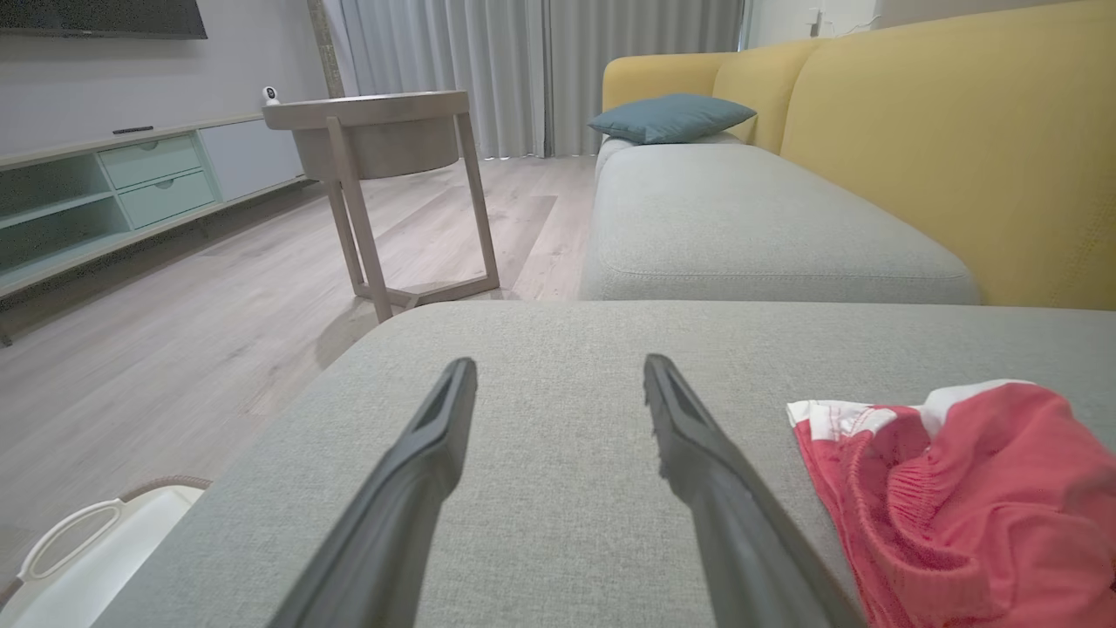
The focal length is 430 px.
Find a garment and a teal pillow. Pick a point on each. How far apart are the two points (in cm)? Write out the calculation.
Garment: at (966, 478), depth ≈ 18.3 cm
Teal pillow: at (676, 119), depth ≈ 154.2 cm
Offset in the image plane ≈ 88.2 cm
Depth offset = 154.2 − 18.3 = 135.9 cm
Total distance = √(offset in the image plane² + depth offset²) = √(88.2² + 135.9²) = 162.0 cm
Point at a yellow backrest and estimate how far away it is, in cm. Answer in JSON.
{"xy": [951, 116], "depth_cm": 67.8}
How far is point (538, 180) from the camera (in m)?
2.828
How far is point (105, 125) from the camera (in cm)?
171.1
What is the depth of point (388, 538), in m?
0.062
